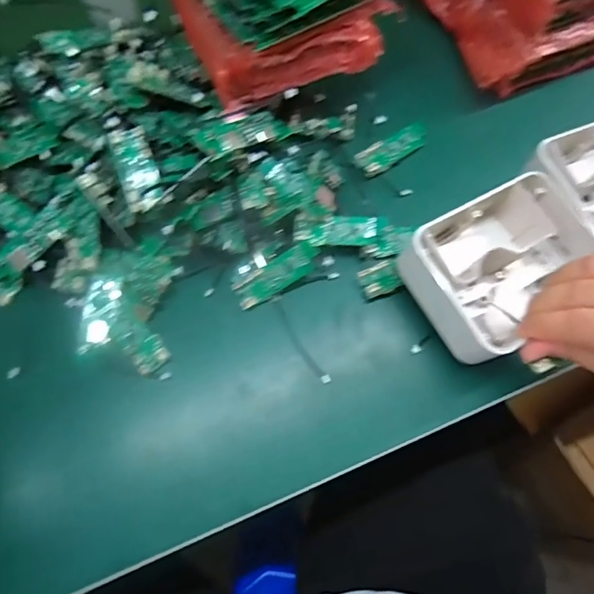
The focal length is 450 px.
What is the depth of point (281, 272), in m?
0.336
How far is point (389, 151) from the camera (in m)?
0.384
